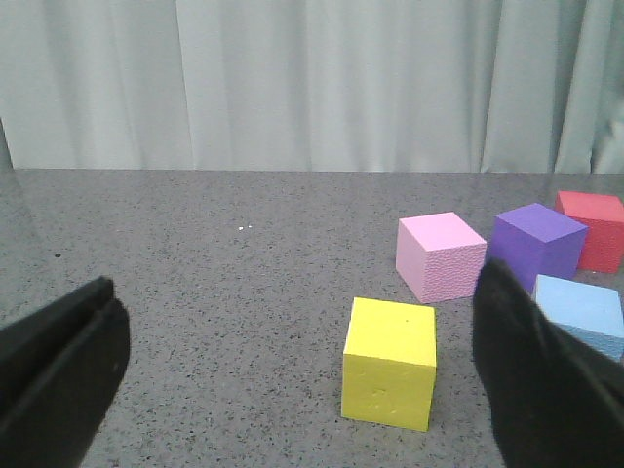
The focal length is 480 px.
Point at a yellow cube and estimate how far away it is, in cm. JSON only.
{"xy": [388, 358], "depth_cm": 31.2}
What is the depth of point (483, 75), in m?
0.677
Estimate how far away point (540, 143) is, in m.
0.713
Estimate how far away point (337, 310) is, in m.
0.452
